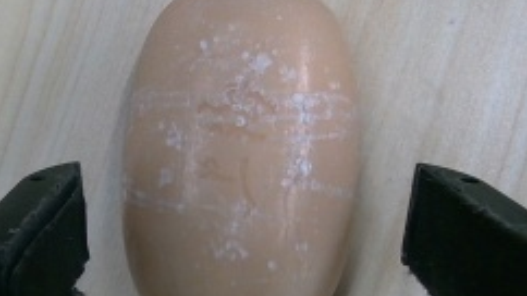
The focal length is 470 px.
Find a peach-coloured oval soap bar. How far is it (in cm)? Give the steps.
Location: (238, 157)
Edges: (122, 153), (357, 168)
Apparent span = sqrt((357 - 122)**2 + (168 - 153)**2) = 235 px
True span ~ 5.7 cm
Depth = focal length * true span / apparent span = 470 * 5.7 / 235 = 11.4 cm
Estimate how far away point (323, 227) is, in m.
0.108
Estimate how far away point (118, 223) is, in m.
0.139
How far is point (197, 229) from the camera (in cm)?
10.9
